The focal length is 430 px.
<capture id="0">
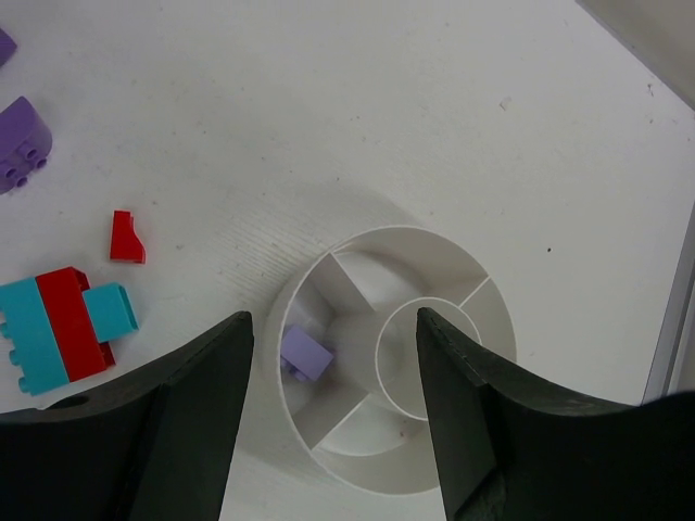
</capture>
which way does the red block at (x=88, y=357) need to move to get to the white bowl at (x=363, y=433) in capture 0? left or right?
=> Right.
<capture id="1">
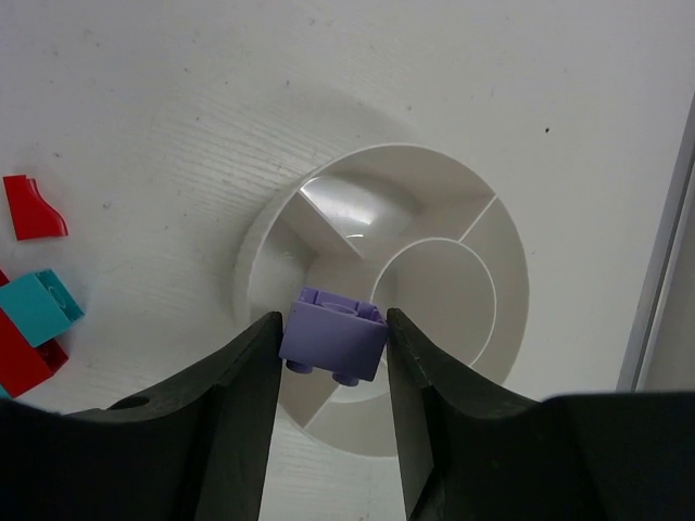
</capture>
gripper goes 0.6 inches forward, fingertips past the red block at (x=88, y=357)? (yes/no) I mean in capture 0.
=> No.
